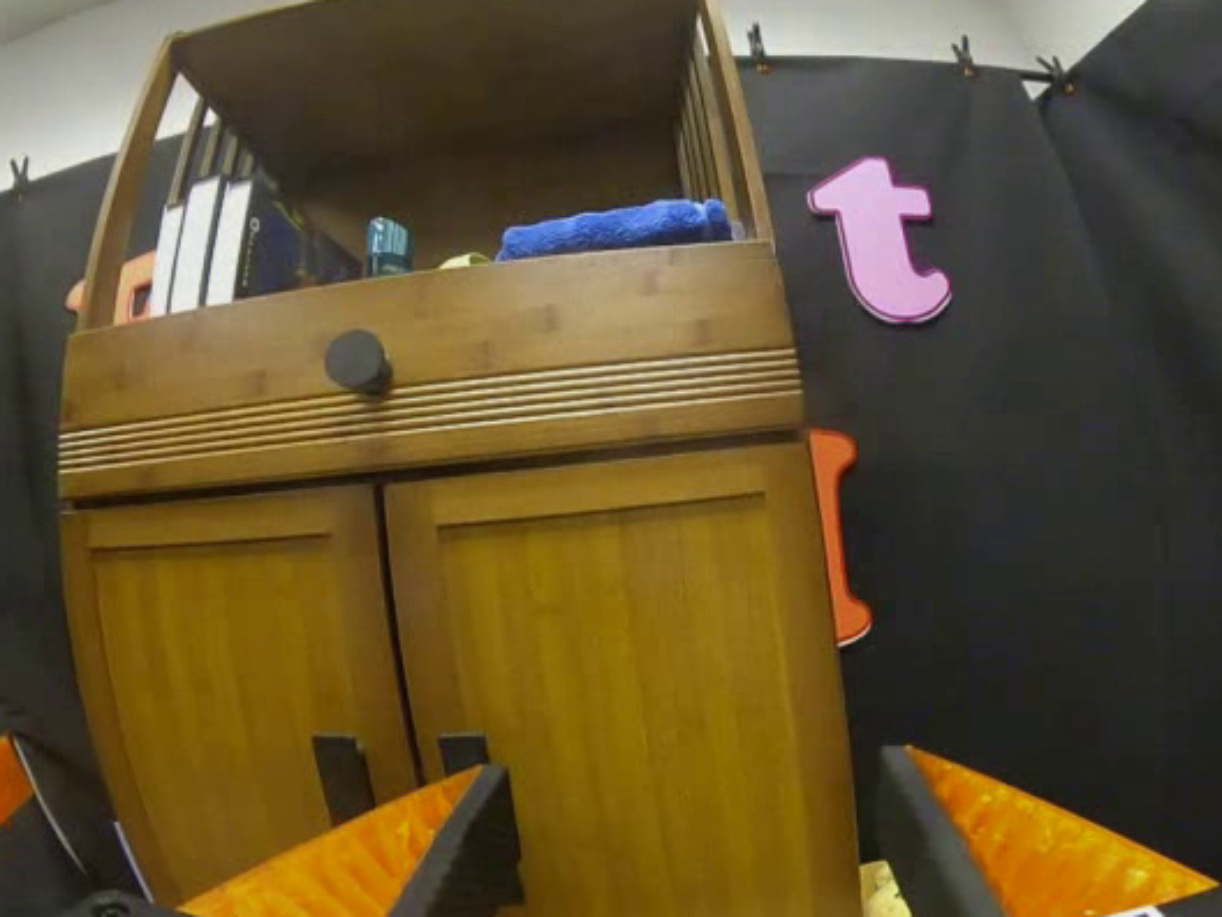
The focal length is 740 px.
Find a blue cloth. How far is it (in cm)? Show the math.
Pixel: (667, 221)
Opposite edges: (504, 238), (725, 217)
Size in the image = sqrt((725 - 504)**2 + (238 - 217)**2) = 222 px
Real size ~ 16.3 cm
Depth = focal length * real size / size in the image = 740 * 16.3 / 222 = 54.3 cm
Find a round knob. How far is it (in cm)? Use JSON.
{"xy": [359, 367], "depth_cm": 42.2}
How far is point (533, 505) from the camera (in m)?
0.45
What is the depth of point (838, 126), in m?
0.99
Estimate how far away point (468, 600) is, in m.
0.44
